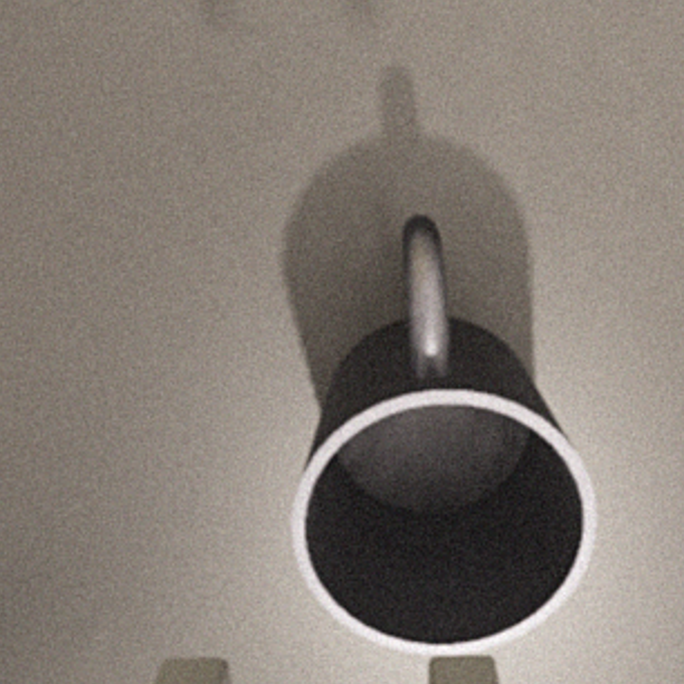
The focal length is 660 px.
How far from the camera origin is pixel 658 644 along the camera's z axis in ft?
0.847

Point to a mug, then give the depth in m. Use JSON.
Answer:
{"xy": [439, 481], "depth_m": 0.242}

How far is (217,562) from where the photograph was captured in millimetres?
263

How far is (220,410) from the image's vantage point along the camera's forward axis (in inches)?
9.70

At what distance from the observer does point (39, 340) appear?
245 mm

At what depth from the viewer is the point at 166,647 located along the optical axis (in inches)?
10.89

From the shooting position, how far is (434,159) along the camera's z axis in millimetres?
219

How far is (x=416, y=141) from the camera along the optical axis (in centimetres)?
21.8

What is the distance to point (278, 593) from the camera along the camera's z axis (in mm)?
265

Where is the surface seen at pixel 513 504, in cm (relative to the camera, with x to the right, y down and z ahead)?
(6.0, 5.7, 22.2)

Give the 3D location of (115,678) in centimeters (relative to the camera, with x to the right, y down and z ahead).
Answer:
(-10.0, 14.9, 28.3)
